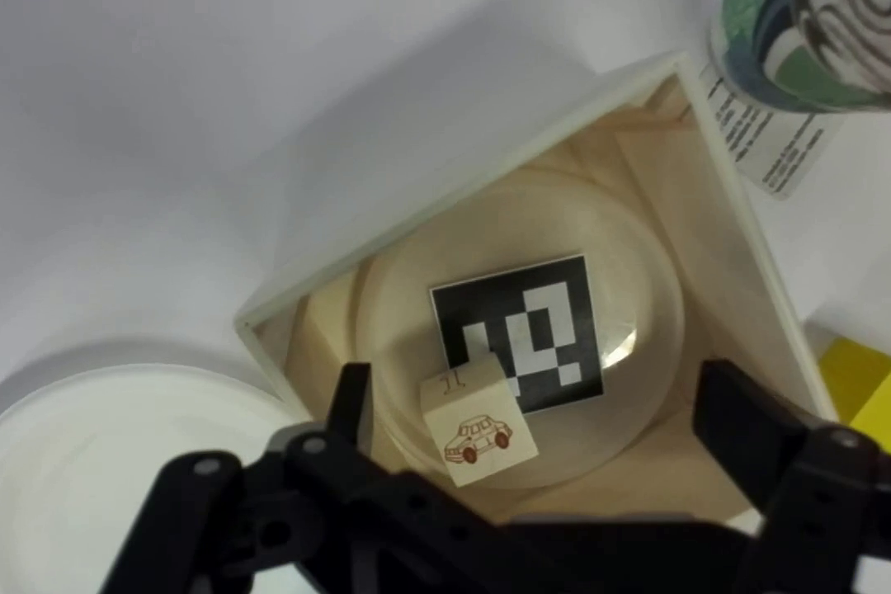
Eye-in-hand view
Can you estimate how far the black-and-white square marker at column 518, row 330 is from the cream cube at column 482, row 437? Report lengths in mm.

39 millimetres

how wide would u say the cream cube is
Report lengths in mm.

31 millimetres

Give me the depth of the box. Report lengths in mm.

184 millimetres

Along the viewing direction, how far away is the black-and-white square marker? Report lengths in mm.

210 millimetres

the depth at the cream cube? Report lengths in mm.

203 millimetres

